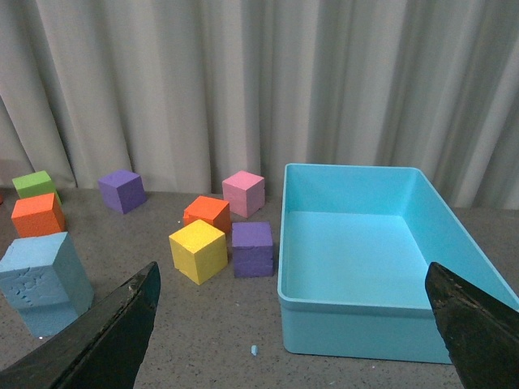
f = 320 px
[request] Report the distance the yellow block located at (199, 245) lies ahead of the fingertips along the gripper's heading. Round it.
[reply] About 28 centimetres, forward only.
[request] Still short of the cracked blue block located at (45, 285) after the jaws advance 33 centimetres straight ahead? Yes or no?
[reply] no
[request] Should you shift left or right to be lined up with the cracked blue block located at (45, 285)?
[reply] Should be left.
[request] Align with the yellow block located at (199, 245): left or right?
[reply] Looks like left.
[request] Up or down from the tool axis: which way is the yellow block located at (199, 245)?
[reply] Move the gripper down.
